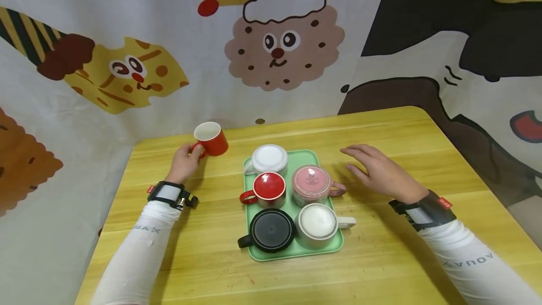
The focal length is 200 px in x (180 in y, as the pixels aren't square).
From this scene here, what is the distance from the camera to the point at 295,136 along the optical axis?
652 millimetres

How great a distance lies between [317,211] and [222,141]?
0.385 m

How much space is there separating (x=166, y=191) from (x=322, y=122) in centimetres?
51.5

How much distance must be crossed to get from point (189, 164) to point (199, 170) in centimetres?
12.1

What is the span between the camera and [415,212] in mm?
362

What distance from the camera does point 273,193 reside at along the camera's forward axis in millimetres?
442

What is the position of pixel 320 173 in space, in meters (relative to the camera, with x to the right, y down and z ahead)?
(0.115, 0.051, 0.436)

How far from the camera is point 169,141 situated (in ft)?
2.251

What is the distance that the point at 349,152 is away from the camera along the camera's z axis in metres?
0.456

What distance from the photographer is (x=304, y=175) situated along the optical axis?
0.435 meters

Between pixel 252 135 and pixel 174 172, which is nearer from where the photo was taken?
pixel 174 172

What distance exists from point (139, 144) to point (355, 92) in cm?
72.1

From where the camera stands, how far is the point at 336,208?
0.506 m

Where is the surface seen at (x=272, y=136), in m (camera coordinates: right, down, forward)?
(0.016, -0.060, 0.663)

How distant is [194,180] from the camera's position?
587 millimetres

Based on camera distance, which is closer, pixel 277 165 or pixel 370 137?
pixel 277 165

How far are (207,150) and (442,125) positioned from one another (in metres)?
0.738

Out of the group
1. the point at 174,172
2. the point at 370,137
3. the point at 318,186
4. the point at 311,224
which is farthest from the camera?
the point at 370,137

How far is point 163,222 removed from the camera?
0.417 metres

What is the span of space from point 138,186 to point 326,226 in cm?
54.8

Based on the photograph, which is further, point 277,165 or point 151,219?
point 277,165

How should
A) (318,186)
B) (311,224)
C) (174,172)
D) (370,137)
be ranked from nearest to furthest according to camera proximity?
(311,224) < (318,186) < (174,172) < (370,137)

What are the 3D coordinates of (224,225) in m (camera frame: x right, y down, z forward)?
(-0.111, 0.205, 0.501)
